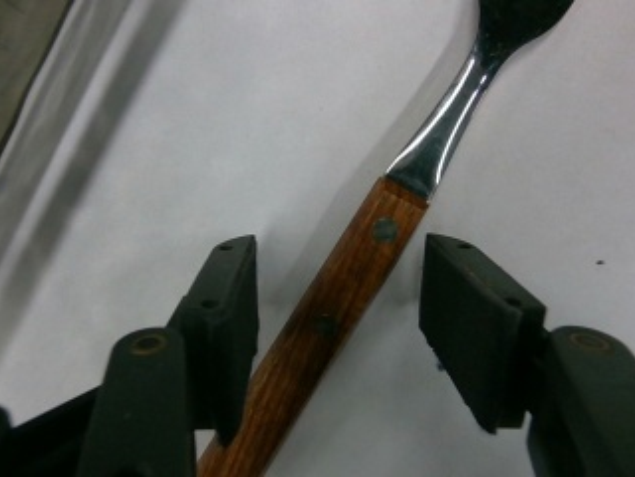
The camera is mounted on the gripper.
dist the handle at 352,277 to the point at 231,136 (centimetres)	4.7
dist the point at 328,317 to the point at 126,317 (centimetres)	5.5
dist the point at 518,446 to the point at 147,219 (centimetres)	11.7
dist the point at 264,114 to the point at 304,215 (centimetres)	2.7
